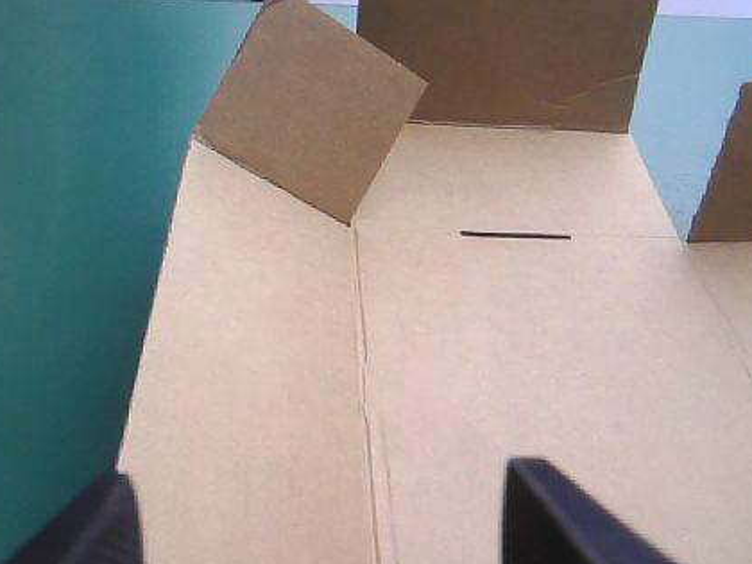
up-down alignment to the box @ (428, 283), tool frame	83 mm down.
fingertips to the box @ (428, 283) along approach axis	326 mm.
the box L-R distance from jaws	62 mm to the right.
